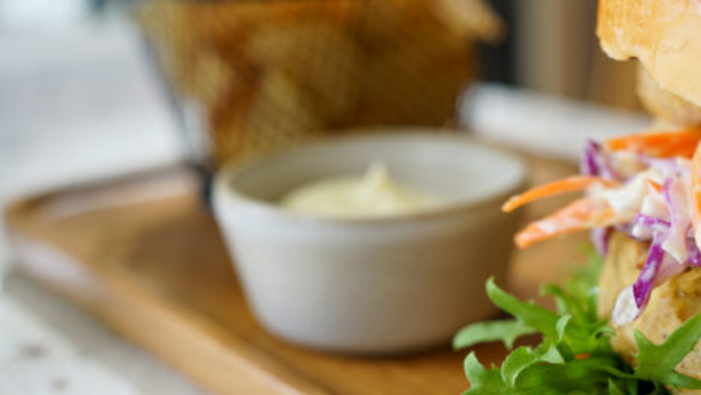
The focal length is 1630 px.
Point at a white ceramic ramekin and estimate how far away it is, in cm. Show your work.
Pixel: (371, 255)
Endpoints: (233, 258), (511, 222)
Apparent size = sqrt((511 - 233)^2 + (258 - 222)^2) = 280 px
Real size: about 6.8 cm
Distance from the camera = focal length * real size / apparent size = 1630 * 6.8 / 280 = 39.6 cm
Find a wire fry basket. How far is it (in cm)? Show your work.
Pixel: (313, 59)
Endpoints: (163, 74), (498, 35)
Apparent size = sqrt((498 - 163)^2 + (74 - 35)^2) = 337 px
Real size: about 10.2 cm
Distance from the camera = focal length * real size / apparent size = 1630 * 10.2 / 337 = 49.3 cm
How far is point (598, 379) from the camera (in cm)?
32.7
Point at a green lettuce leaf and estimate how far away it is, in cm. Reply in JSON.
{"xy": [553, 379], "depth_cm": 32.4}
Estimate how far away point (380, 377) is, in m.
0.386
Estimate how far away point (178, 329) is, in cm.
39.8
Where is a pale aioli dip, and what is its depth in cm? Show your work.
Pixel: (359, 196)
Endpoints: (280, 201), (440, 196)
Apparent size = sqrt((440 - 280)^2 + (201 - 196)^2) = 160 px
Real size: about 4.0 cm
Distance from the camera = focal length * real size / apparent size = 1630 * 4.0 / 160 = 40.8 cm
